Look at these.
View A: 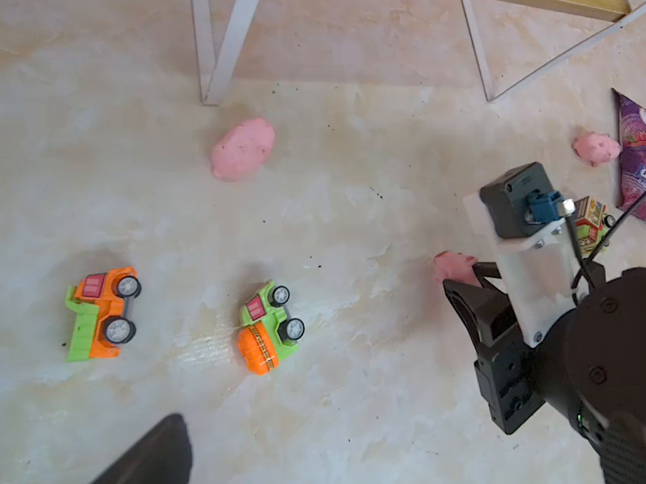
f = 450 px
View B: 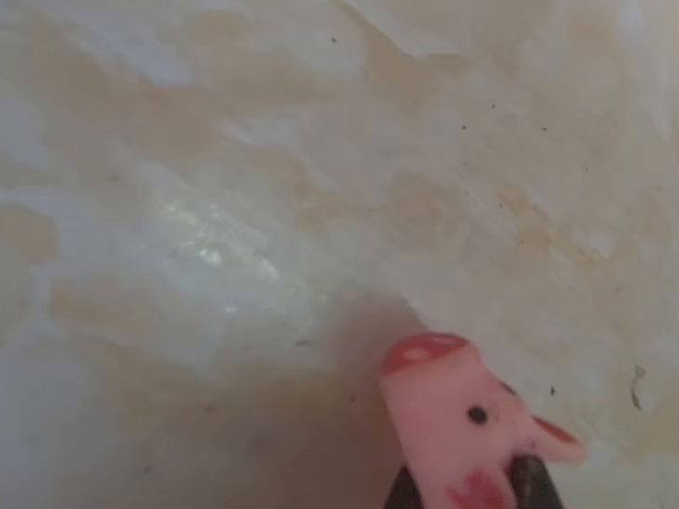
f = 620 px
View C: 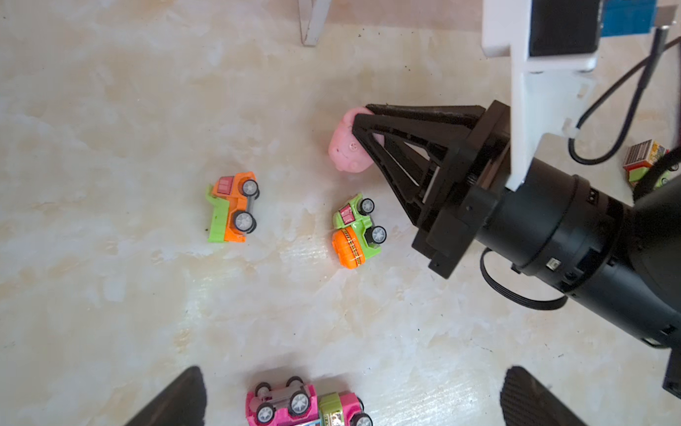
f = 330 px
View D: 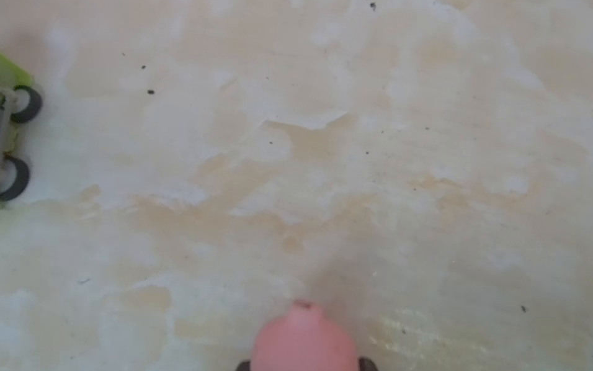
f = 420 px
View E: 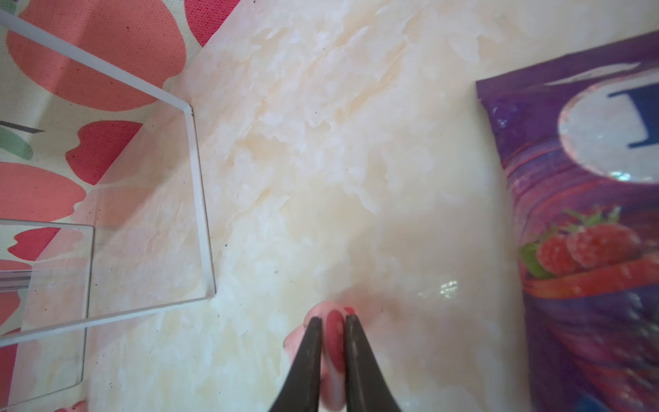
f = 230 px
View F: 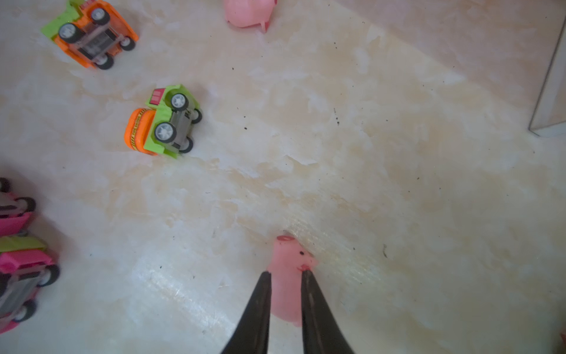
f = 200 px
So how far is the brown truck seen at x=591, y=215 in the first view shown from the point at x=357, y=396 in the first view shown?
approximately 29.7 cm

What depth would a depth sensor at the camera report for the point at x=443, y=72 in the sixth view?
approximately 18.3 cm

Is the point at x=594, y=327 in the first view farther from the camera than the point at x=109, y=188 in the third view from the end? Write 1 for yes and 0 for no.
1

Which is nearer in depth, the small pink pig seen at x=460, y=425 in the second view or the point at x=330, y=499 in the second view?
the small pink pig seen at x=460, y=425 in the second view

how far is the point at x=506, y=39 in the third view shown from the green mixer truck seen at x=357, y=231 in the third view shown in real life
approximately 15.7 cm

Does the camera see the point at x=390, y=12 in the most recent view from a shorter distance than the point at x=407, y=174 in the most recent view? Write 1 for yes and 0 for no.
0

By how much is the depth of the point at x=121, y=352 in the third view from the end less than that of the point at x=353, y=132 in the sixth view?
5.1 cm

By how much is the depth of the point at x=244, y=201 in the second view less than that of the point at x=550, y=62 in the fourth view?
2.0 cm

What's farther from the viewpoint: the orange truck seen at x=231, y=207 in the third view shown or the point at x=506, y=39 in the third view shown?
the orange truck seen at x=231, y=207 in the third view shown

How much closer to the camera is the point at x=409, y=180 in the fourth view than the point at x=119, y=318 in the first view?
15.6 cm

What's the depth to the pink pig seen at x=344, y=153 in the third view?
approximately 24.7 cm

